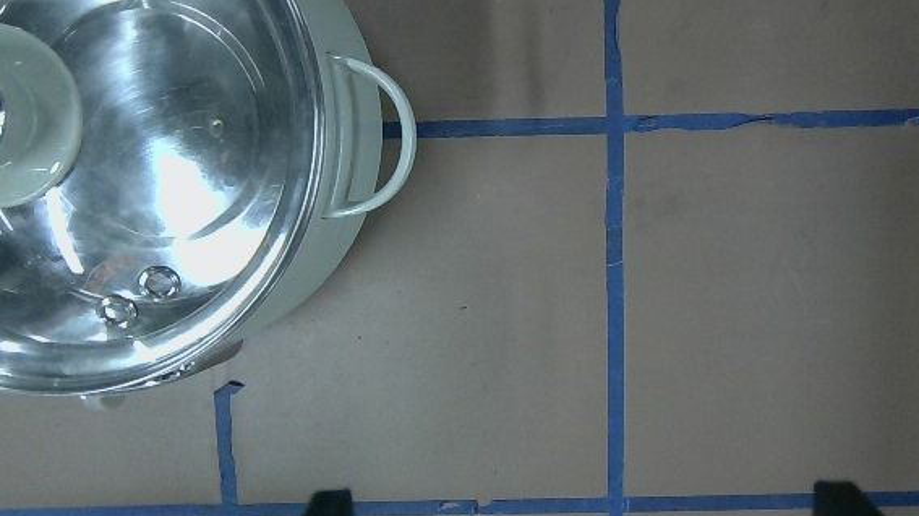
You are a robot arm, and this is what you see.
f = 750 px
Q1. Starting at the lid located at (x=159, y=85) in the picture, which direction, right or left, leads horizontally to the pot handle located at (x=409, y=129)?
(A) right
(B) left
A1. (A) right

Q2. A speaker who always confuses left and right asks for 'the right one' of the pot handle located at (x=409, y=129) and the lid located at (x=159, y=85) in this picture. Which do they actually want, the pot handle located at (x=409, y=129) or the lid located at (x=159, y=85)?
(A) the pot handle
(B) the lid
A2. (B) the lid

